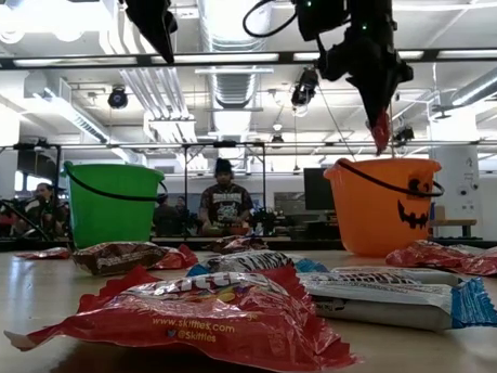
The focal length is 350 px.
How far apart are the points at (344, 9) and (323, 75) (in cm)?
9.6
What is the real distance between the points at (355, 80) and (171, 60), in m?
0.283
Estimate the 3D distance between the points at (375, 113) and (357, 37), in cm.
11.7
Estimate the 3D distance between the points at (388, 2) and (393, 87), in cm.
11.6
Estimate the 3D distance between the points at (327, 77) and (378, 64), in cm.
10.3
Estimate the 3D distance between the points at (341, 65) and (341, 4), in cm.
8.5
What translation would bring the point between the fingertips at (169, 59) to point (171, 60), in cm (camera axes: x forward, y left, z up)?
1.0, -0.2, 0.2
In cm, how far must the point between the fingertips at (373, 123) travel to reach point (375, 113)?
1.6
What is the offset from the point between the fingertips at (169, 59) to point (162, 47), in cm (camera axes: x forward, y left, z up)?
-1.9, 0.7, 1.1
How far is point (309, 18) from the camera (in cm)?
54.2
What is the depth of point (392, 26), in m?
0.502
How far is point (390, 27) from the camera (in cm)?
49.8
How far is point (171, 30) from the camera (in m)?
0.634
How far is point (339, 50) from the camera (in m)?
0.462
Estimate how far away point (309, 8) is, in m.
0.536
